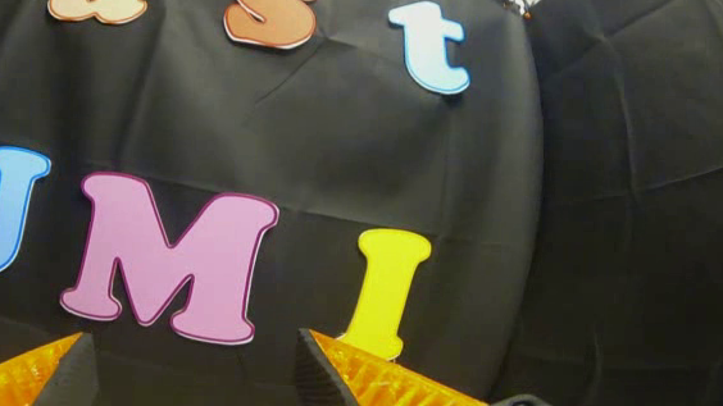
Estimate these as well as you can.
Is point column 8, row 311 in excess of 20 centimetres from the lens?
yes
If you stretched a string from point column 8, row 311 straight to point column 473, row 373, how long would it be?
89.4 centimetres
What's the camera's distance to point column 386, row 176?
75.4 centimetres
